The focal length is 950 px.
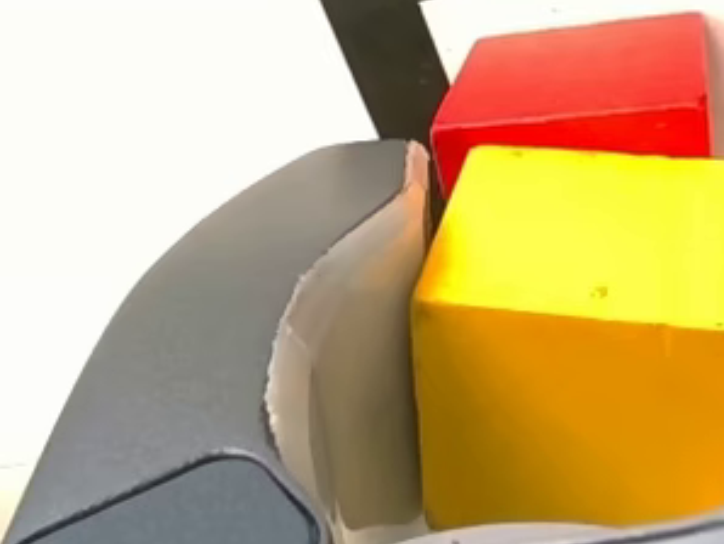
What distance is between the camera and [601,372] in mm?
105

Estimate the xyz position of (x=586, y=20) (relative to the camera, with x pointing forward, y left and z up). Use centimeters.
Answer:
(16.5, -4.0, 4.5)

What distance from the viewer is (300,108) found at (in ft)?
0.627

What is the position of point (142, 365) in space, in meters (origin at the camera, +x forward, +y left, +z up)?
(0.086, 0.019, -0.008)

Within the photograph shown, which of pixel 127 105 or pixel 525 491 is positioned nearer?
pixel 525 491

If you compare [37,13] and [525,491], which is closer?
[525,491]

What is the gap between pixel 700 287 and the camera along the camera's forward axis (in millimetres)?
103

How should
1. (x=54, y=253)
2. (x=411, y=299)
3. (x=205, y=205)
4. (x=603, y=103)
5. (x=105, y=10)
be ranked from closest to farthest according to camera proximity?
(x=411, y=299)
(x=603, y=103)
(x=105, y=10)
(x=205, y=205)
(x=54, y=253)

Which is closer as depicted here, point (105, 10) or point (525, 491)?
point (525, 491)

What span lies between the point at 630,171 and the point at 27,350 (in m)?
0.184

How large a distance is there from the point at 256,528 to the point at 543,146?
83 millimetres

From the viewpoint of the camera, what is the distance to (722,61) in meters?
0.162

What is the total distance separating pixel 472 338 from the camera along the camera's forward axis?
0.352 feet

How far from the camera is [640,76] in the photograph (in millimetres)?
139

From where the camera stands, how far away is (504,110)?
0.140m

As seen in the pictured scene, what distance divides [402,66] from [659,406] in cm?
9.6

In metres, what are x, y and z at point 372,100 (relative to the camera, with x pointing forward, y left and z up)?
(0.186, -0.002, 0.034)

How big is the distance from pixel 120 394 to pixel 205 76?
0.122m

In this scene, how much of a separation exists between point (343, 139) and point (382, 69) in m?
0.018

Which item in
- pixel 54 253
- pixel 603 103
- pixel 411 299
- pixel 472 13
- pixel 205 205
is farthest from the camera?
pixel 54 253

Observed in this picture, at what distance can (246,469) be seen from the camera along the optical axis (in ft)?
0.243

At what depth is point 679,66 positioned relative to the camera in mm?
139
